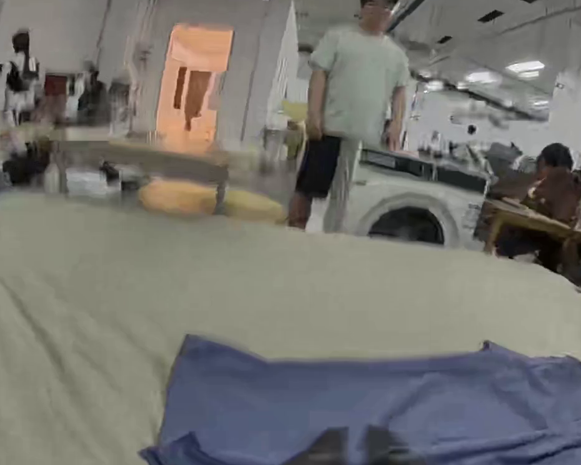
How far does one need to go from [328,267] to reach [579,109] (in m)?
6.90

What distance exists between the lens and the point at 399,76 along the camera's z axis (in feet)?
6.01

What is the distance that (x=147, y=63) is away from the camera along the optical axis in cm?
552.2

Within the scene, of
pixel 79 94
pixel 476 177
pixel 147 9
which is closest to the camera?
pixel 476 177

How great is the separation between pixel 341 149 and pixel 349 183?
422 millimetres

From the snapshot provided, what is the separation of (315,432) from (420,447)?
11.1cm

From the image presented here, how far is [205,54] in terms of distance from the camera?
18.534 feet

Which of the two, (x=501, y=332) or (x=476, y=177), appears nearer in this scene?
(x=501, y=332)

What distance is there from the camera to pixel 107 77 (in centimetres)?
502.8

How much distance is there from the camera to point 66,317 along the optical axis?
0.42 meters

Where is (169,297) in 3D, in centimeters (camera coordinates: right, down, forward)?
(-19.2, 9.7, 53.7)

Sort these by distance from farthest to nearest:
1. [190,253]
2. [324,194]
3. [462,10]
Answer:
[462,10], [324,194], [190,253]

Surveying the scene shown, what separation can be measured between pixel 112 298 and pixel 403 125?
177.6 cm

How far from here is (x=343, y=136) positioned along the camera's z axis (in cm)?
180.4

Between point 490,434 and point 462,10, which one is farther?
point 462,10

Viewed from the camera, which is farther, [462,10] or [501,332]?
[462,10]

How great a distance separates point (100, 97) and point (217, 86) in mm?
3550

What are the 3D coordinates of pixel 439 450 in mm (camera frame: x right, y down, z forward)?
(146, 222, 292)

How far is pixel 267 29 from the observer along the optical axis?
5523 millimetres

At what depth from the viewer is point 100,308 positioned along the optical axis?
0.47m

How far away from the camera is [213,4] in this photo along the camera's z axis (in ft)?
17.53

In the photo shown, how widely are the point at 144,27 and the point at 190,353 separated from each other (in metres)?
6.43

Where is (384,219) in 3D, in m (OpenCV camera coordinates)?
(0.379, -0.058, 1.408)
